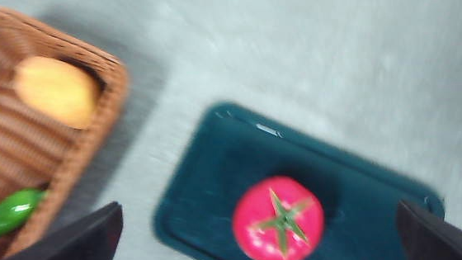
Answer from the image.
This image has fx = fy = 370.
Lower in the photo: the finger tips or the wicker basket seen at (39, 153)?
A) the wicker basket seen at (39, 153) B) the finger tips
B
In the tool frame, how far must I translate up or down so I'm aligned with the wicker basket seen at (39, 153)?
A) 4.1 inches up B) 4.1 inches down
B
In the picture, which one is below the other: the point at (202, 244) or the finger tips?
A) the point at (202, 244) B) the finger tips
A
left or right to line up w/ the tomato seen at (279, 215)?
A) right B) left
A
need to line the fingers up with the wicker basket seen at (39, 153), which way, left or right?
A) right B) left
B
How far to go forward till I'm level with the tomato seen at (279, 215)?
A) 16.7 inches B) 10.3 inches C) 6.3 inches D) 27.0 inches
C
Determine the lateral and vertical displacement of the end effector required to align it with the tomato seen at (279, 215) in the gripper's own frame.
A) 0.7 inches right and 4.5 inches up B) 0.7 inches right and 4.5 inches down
B
